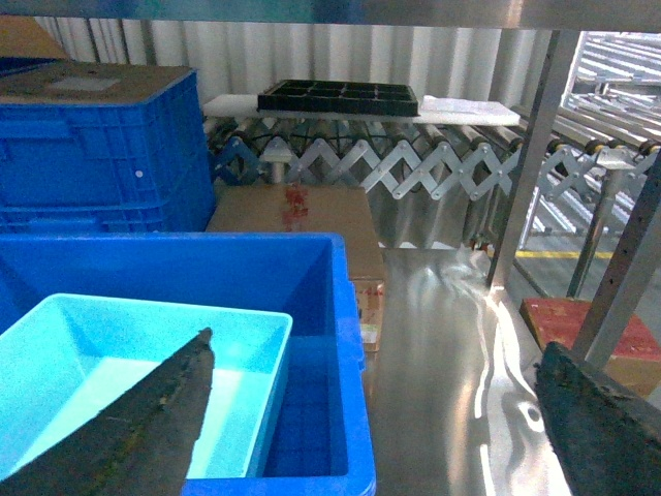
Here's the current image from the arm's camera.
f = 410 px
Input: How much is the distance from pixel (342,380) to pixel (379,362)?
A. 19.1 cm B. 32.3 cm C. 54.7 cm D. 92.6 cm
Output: C
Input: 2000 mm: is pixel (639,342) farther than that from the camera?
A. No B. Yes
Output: A
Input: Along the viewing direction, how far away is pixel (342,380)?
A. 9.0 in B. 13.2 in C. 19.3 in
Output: B
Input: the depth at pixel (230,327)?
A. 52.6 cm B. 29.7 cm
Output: A
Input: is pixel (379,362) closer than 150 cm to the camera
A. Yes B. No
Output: A
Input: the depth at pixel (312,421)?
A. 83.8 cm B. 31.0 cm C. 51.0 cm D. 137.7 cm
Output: C
